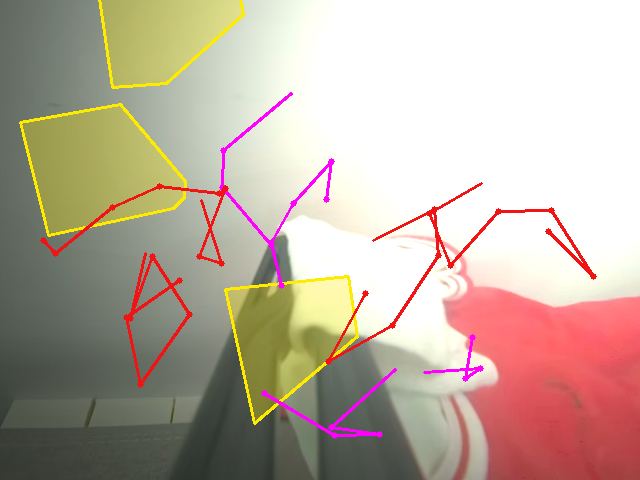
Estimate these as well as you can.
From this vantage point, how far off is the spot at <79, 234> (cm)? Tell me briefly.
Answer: Its depth is about 30 cm.
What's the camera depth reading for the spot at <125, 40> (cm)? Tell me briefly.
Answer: 22 cm, roughly.
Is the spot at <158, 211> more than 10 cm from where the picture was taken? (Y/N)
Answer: Y
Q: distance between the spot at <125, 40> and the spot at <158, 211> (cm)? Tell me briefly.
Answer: Straight line: 12 cm.
